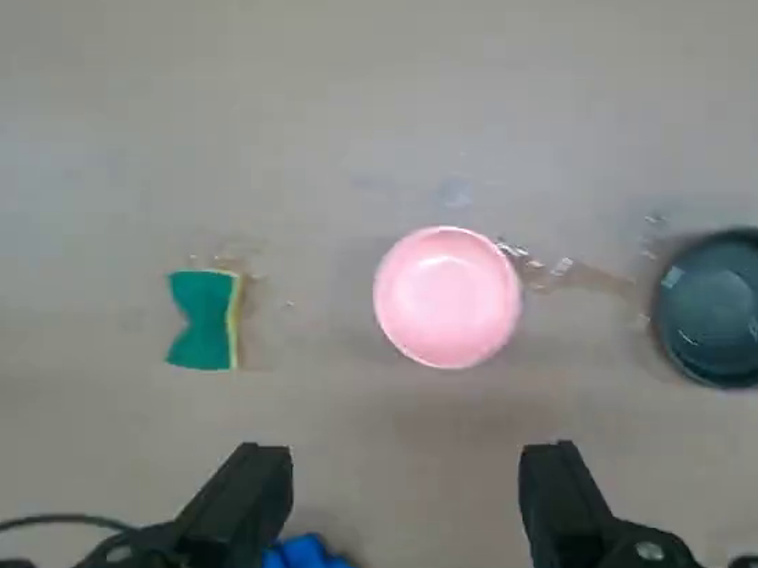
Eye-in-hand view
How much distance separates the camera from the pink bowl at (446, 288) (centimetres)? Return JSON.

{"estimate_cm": 54.8}

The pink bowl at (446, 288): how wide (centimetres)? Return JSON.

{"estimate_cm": 14.5}

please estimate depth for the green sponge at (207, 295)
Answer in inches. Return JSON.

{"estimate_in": 21.6}

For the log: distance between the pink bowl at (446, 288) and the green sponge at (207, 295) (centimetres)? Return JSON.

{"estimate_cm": 24.6}

